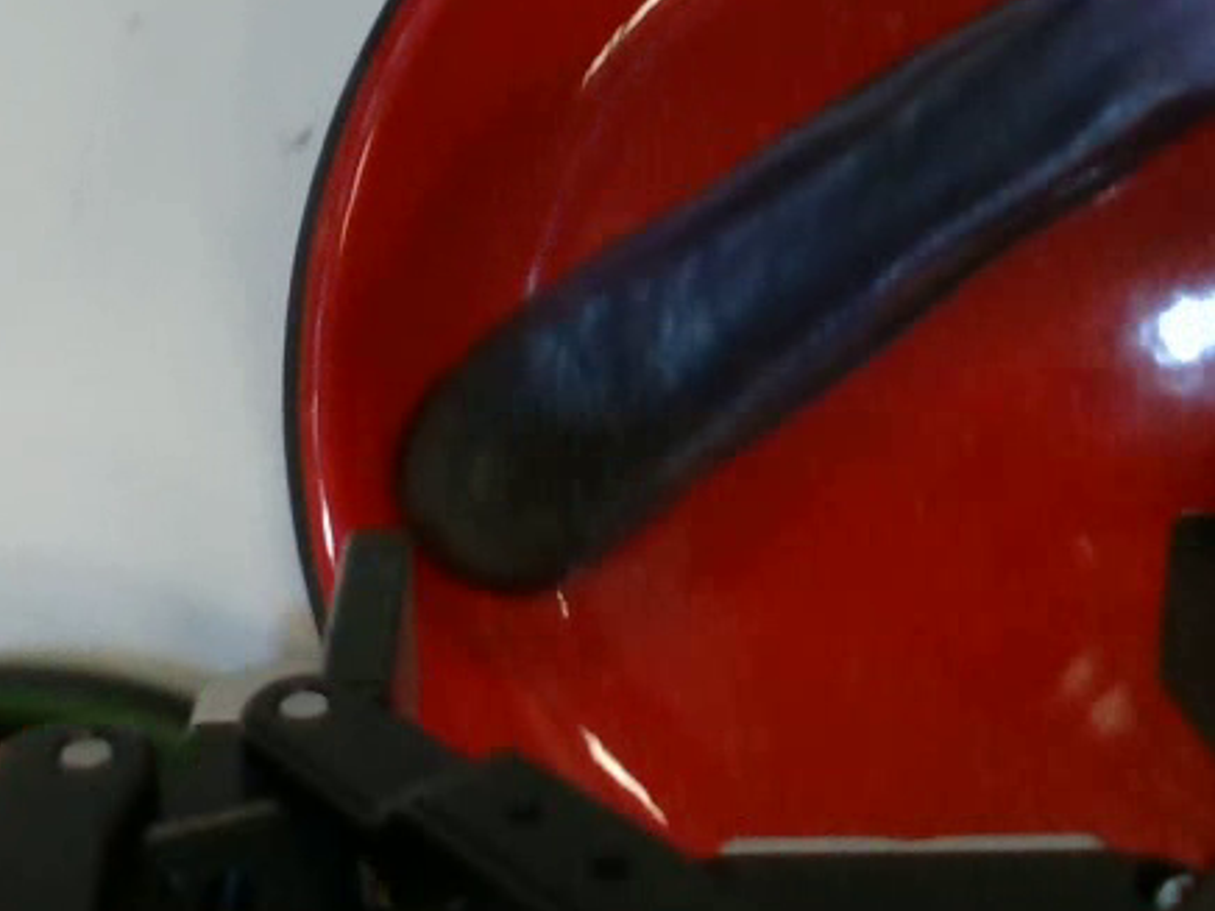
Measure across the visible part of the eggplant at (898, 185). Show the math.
Actual size ≈ 3.3 cm
Edges: (840, 101), (964, 280)
Size in pixels = √((964 - 840)² + (280 - 101)²) = 218 px
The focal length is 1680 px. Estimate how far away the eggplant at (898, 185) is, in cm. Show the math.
Depth = focal length · actual size / size in pixels = 1680 · 3.3 / 218 = 25.4 cm
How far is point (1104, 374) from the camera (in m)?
0.278
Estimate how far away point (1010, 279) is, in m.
0.283
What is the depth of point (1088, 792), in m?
0.274
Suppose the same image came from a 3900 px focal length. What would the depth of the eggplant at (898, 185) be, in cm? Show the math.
Depth = focal length · actual size / size in pixels = 3900 · 3.3 / 218 = 59.0 cm
